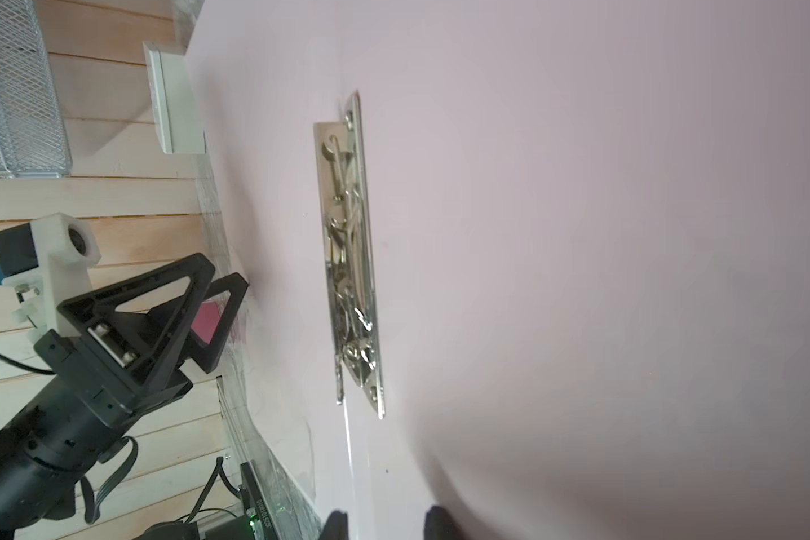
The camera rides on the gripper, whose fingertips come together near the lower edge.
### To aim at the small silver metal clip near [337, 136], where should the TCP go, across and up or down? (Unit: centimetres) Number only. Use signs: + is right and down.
-1.1, -8.1

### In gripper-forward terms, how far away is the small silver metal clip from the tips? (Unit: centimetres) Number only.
6.1

